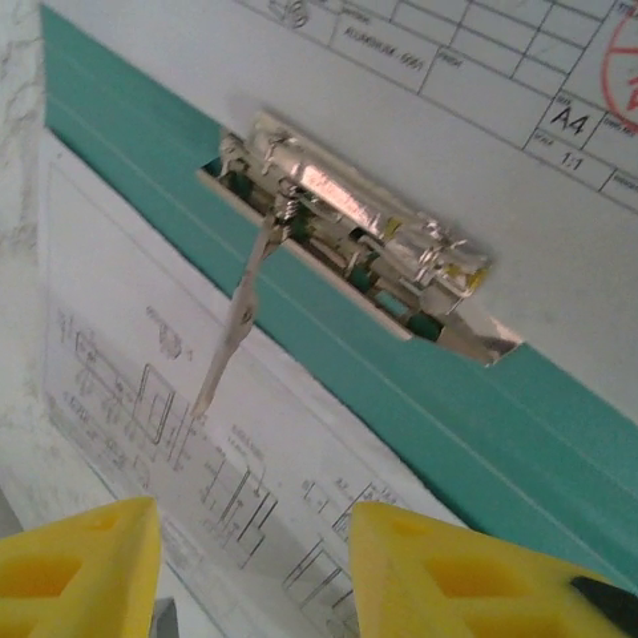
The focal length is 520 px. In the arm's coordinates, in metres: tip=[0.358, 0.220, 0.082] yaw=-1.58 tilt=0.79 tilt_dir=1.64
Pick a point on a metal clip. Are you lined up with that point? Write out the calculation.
Metal clip: at (392, 258)
Spot straight below the gripper: (441, 378)
Error right in the image ≈ -0.017 m
Error up in the image ≈ 0.029 m
Image right, in the arm's axes = (cos(yaw), sin(yaw)) = (cos(-1.58), sin(-1.58)) = (-0.009, -1.000)
Image up, in the arm's axes = (-sin(yaw), cos(yaw)) = (1.000, -0.009)
Move = error right · image right + error up · image up = -0.017 · (-0.009, -1.000) + 0.029 · (1.000, -0.009) = (0.029, 0.017) m
New position = tip + move = (0.358, 0.220) + (0.029, 0.017) = (0.387, 0.237) m
Distance to move = √(0.029² + 0.017²) = 0.034 m
Lined up (within 0.02 m)? 0.034 ≥ 0.02, so no
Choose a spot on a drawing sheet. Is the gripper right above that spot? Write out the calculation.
Drawing sheet: at (257, 481)
Spot straight below the gripper: (441, 378)
Error right in the image ≈ -0.067 m
Error up in the image ≈ -0.084 m
Image right, in the arm's axes = (cos(yaw), sin(yaw)) = (cos(-1.58), sin(-1.58)) = (-0.009, -1.000)
Image up, in the arm's axes = (-sin(yaw), cos(yaw)) = (1.000, -0.009)
Move = error right · image right + error up · image up = -0.067 · (-0.009, -1.000) + (-0.084) · (1.000, -0.009) = (-0.083, 0.068) m
New position = tip + move = (0.358, 0.220) + (-0.083, 0.068) = (0.275, 0.288) m
Distance to move = √((-0.083)² + 0.068²) = 0.107 m
Lined up (within 0.02 m)? 0.107 ≥ 0.02, so no
